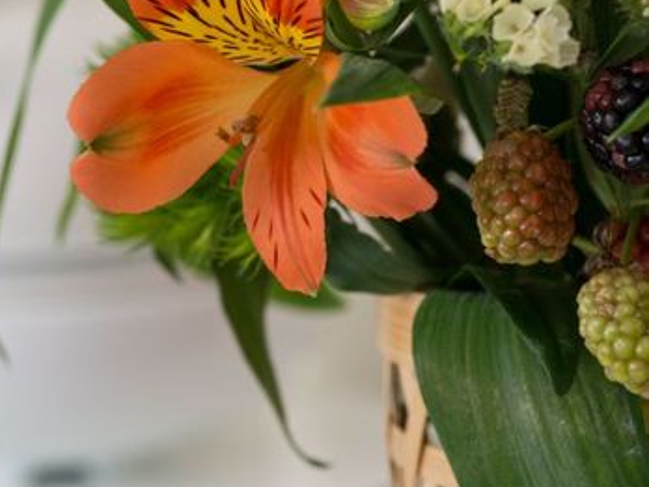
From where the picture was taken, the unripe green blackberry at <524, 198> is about 40 centimeters away.
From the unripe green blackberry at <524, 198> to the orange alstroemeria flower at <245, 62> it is 5 centimeters.
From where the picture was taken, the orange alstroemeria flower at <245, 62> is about 41 centimeters away.
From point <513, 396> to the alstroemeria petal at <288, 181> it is 7 centimeters.
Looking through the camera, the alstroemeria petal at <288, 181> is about 40 centimeters away.
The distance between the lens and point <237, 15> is 40 centimeters.
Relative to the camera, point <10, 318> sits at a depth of 71 centimeters.
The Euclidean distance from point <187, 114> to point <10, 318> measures 31 centimeters.
